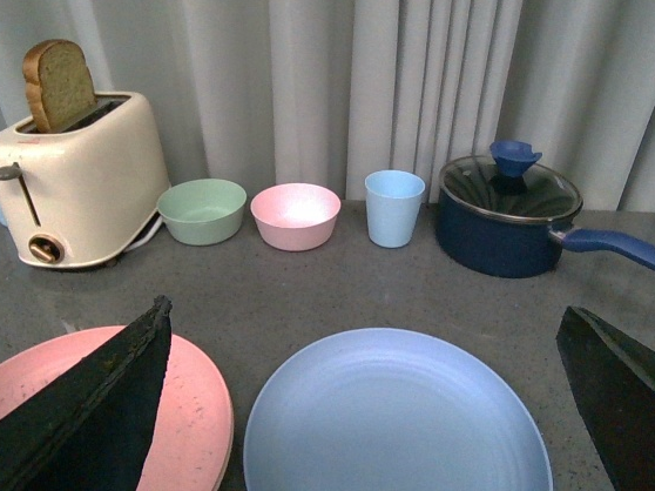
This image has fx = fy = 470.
Query: side-to-side offset of the matte light blue round plate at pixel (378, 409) from fingertips
[A] 37 millimetres right
[B] 37 millimetres left
Result: A
Query: Identify whether the end effector should move up or down in the wrist image to point at the matte light blue round plate.
[A] down
[B] up
Result: A
Query: The matte light blue round plate: still ahead of the fingertips after they advance 73 millimetres in the direction they face?
[A] No
[B] Yes
Result: B
